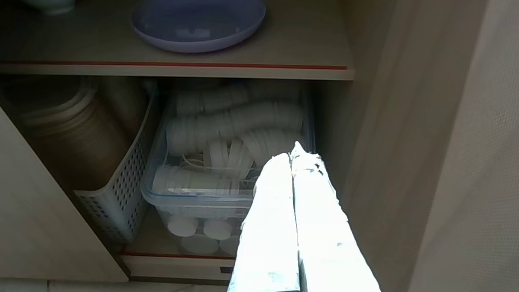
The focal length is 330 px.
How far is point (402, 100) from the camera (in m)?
0.265
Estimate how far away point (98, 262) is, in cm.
63.4
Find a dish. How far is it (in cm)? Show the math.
Location: (199, 19)
Endpoints: (131, 23), (261, 23)
Size in the image = 261 − 131 = 130 px
True size ≈ 18.6 cm
Distance = focal length × true size / size in the image = 330 × 18.6 / 130 = 47.2 cm
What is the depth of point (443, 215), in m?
0.211
